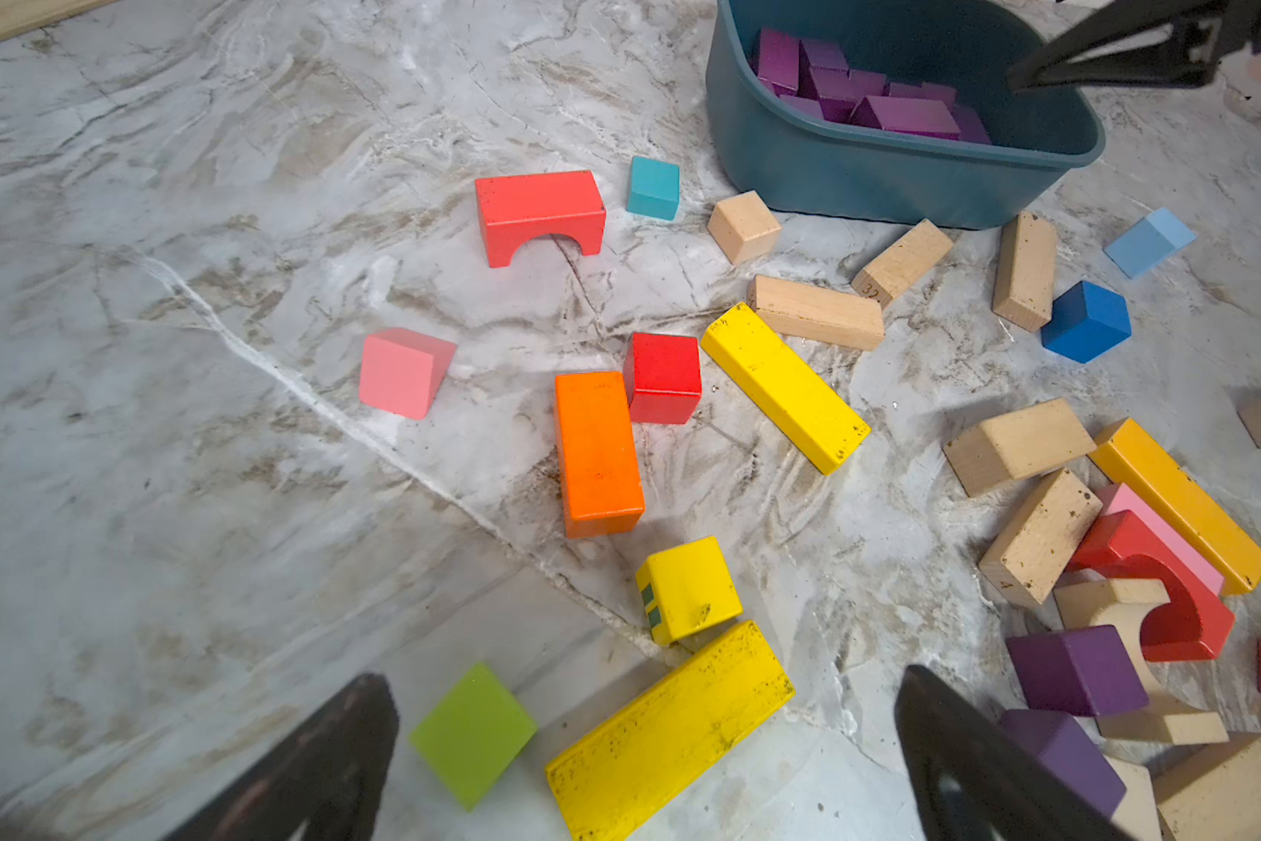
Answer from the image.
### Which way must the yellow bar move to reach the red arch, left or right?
Left

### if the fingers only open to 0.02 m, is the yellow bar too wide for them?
Yep

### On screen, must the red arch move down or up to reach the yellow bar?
Down

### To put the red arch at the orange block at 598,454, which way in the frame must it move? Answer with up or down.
Down

